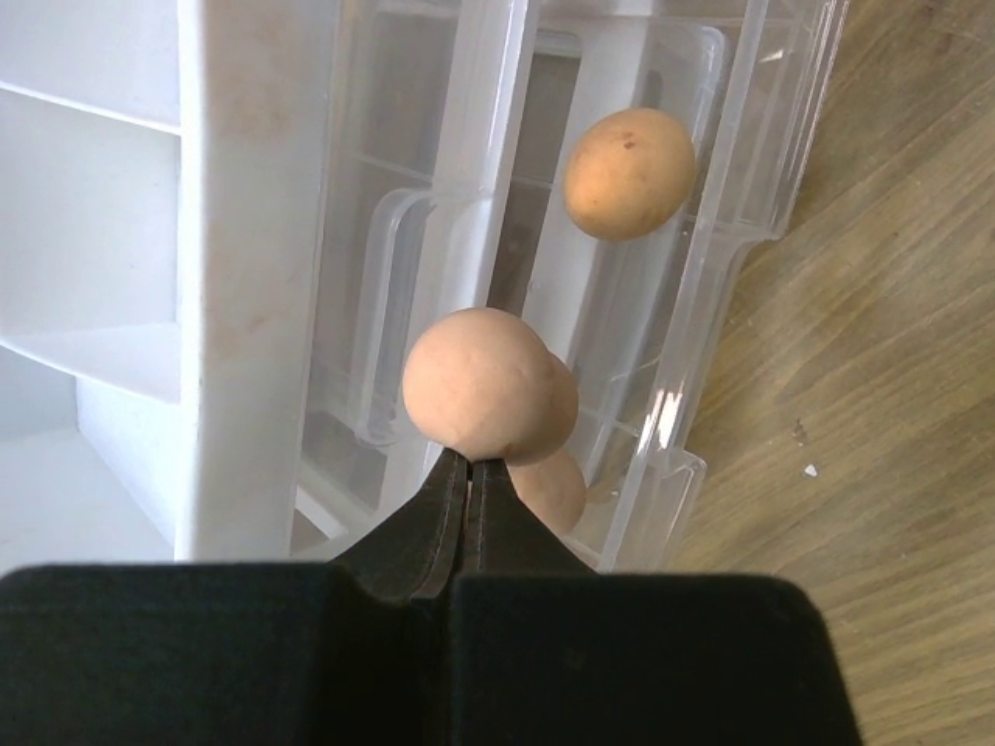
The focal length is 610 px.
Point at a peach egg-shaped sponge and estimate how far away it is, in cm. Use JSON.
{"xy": [482, 381], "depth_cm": 13.0}
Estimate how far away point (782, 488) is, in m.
0.276
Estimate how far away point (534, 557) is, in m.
0.081
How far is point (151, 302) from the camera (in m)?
0.178
